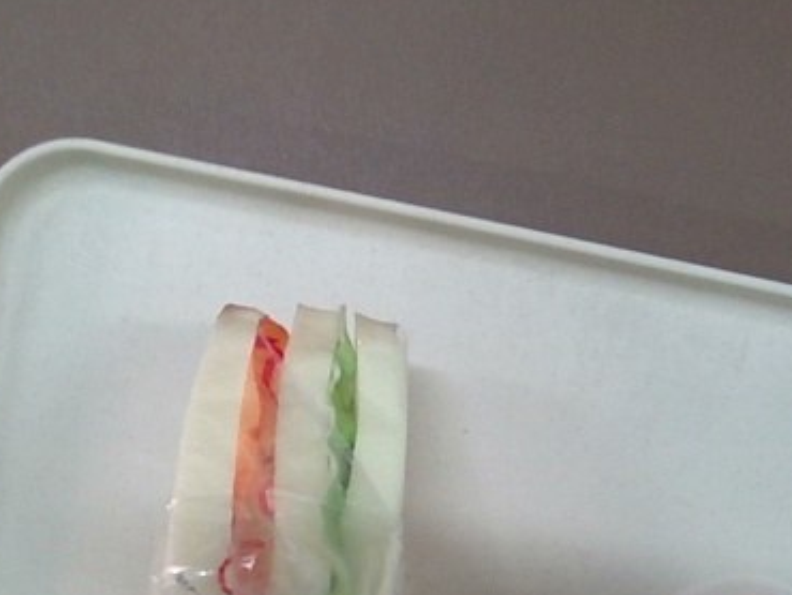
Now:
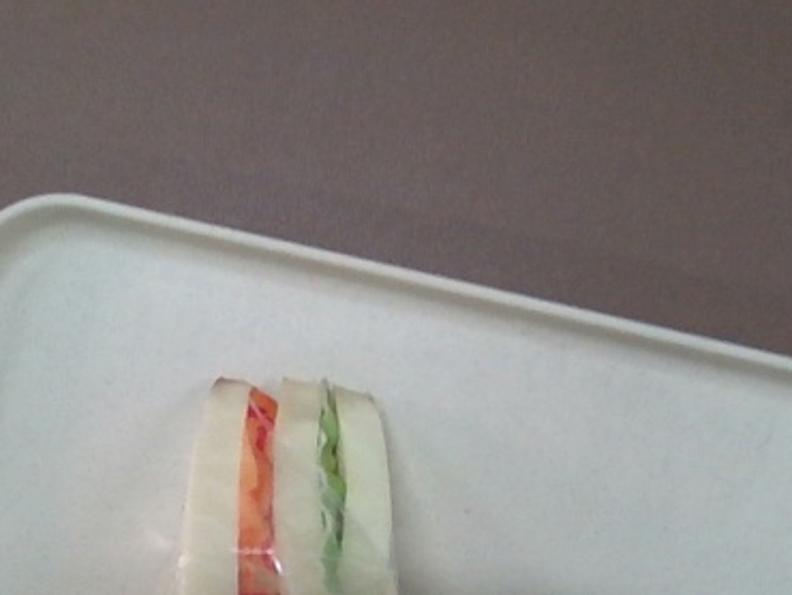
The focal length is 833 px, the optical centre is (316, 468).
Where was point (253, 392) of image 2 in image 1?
[263, 321]
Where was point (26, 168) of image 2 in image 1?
[35, 113]
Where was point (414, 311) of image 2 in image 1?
[411, 244]
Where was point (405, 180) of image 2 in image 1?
[400, 118]
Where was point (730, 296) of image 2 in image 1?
[708, 222]
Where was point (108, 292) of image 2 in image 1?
[120, 233]
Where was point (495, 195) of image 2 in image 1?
[486, 130]
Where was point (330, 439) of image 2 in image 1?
[344, 374]
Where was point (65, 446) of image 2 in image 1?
[85, 381]
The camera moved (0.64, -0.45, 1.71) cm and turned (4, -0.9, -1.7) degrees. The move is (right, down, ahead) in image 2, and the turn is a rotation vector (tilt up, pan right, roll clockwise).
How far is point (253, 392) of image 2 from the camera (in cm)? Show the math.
In image 1: (263, 321)
Lens distortion: small
With the camera's turn undone = (263, 321) rotated by (-4, 0.9, 1.7) degrees = (280, 379)
Disparity in x = 280 - 253 = 27 px
Pixels from centre = 280 - 316 = -36 px
Depth = (focal length × move right - pixels from centre × move ahead) / disparity = (833 × 0.64 - (-36) × 1.71) / 27 = (533.12 - (-61.56)) / 27 = 594.68 / 27 = 22.0 cm
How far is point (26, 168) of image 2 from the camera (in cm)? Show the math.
In image 1: (35, 113)
Lens distortion: small
With the camera's turn undone = (35, 113) rotated by (-4, 0.9, 1.7) degrees = (66, 174)
Disparity in x = 66 - 26 = 40 px
Pixels from centre = 66 - 316 = -250 px
Depth = (focal length × move right - pixels from centre × move ahead) / disparity = (833 × 0.64 - (-250) × 1.71) / 40 = (533.12 - (-427.5)) / 40 = 960.62 / 40 = 24.0 cm
